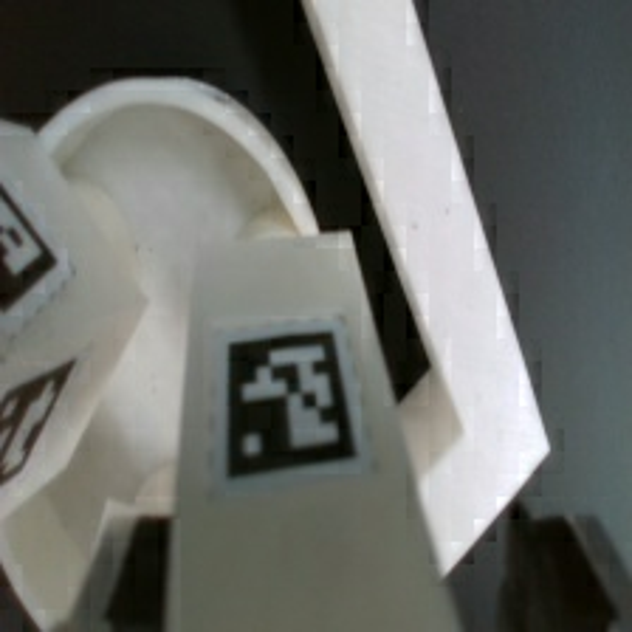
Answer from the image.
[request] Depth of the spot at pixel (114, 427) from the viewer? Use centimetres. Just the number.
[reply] 14.4
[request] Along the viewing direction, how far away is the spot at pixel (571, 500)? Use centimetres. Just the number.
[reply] 17.1
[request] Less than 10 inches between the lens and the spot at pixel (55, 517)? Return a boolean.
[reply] True
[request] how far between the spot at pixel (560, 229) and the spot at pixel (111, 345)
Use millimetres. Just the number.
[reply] 142
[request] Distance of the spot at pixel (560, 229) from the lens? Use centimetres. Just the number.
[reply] 15.4
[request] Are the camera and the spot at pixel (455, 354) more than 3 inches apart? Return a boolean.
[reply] True
